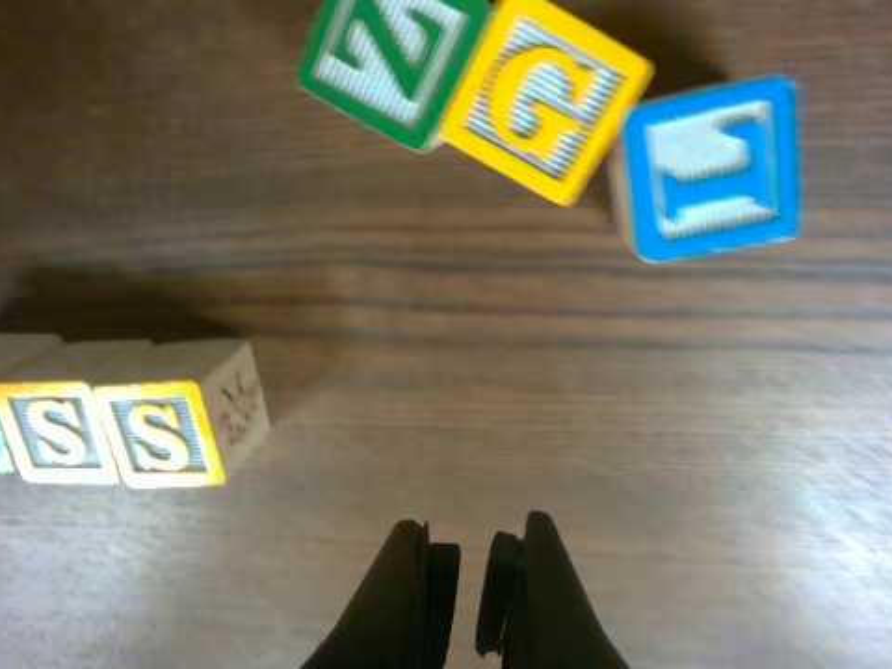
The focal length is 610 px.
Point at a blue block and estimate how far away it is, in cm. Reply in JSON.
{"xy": [708, 160], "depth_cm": 11.4}
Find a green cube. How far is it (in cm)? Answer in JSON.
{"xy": [391, 47], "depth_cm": 11.5}
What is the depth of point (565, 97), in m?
0.114
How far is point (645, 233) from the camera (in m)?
0.119
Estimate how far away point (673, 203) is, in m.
0.117
